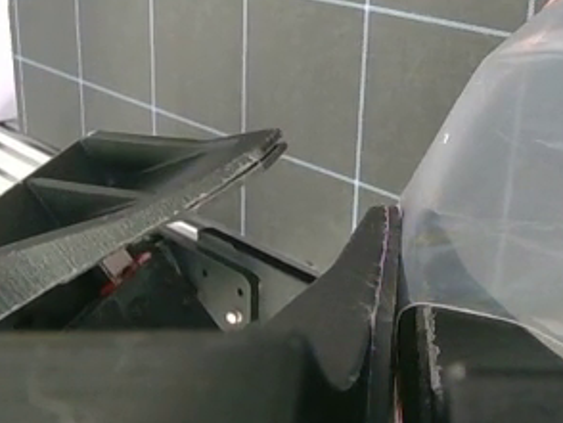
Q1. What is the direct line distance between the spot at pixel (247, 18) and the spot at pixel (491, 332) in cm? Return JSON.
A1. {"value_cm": 43.9}

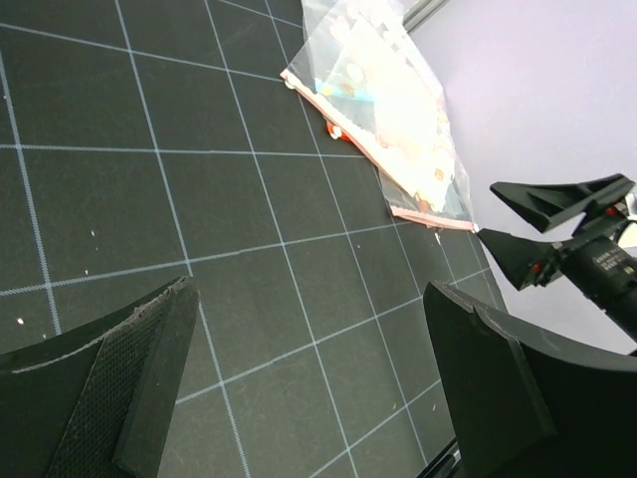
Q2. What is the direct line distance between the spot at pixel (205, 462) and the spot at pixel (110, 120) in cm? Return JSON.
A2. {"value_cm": 29.4}

